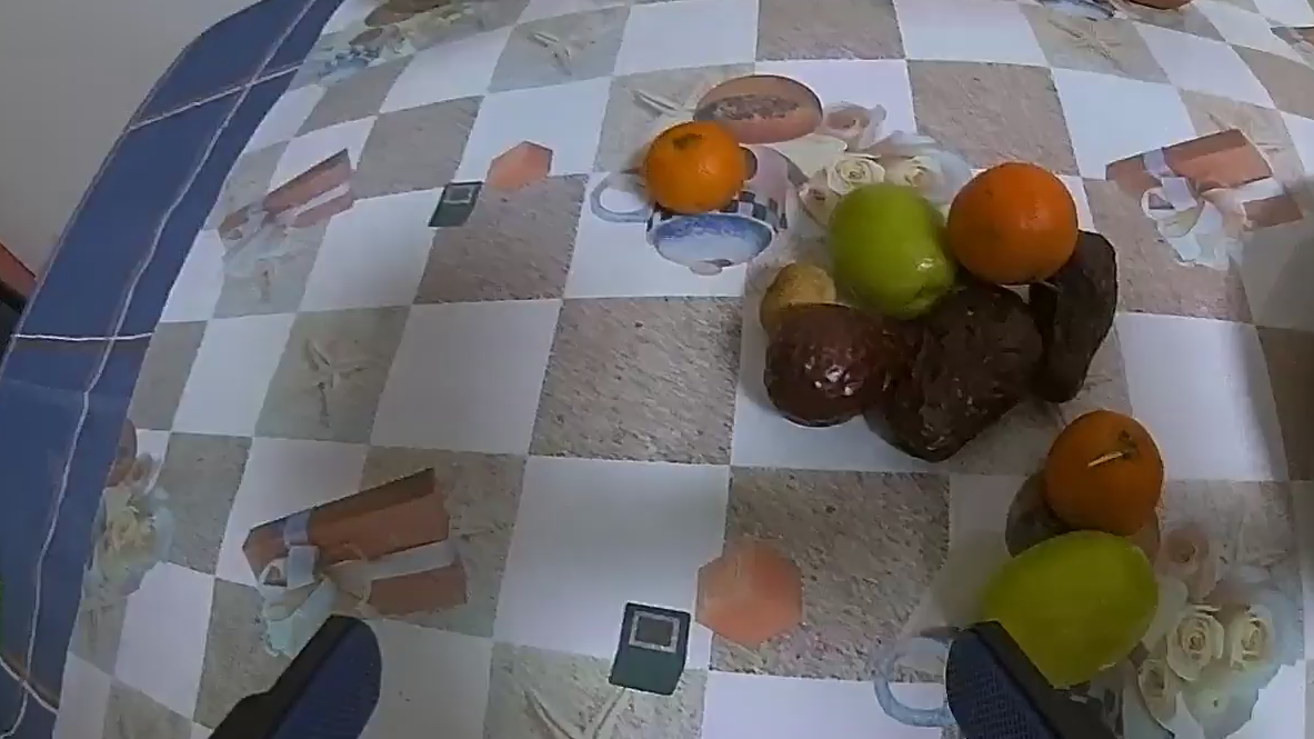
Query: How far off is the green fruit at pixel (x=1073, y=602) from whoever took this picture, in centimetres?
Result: 14.1 cm or so.
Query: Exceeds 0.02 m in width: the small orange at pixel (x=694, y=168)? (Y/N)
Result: Y
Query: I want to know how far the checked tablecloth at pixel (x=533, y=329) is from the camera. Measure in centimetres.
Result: The checked tablecloth at pixel (x=533, y=329) sits about 24.8 cm away.
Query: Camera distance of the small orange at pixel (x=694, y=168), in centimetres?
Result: The camera is 22.9 cm from the small orange at pixel (x=694, y=168).
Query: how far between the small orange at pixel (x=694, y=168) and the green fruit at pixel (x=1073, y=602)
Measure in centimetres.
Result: It's about 18.3 cm.
